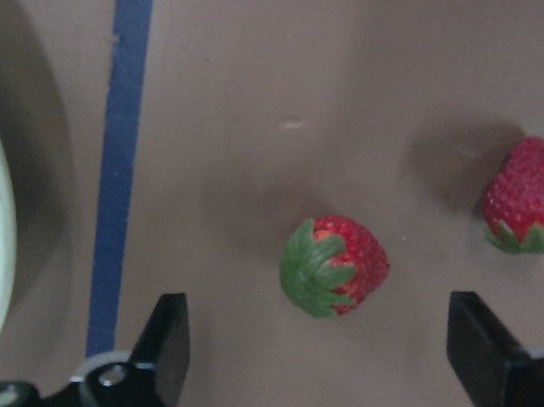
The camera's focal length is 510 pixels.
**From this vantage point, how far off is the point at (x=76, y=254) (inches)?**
The depth at the point at (x=76, y=254) is 6.7 in.

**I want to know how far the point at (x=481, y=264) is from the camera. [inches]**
The z-distance from the camera to the point at (x=481, y=264) is 7.3 in.

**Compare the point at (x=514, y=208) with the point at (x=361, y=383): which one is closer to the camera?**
From the camera's viewpoint, the closer of the point at (x=514, y=208) and the point at (x=361, y=383) is the point at (x=514, y=208).

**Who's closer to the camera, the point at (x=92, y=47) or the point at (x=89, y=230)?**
Depth-wise, of the point at (x=92, y=47) and the point at (x=89, y=230), the nearer is the point at (x=92, y=47).

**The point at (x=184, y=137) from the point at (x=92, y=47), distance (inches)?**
As the crow flies, the point at (x=184, y=137) to the point at (x=92, y=47) is 1.4 in.

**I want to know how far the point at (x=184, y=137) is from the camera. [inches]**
The point at (x=184, y=137) sits 6.1 in from the camera.

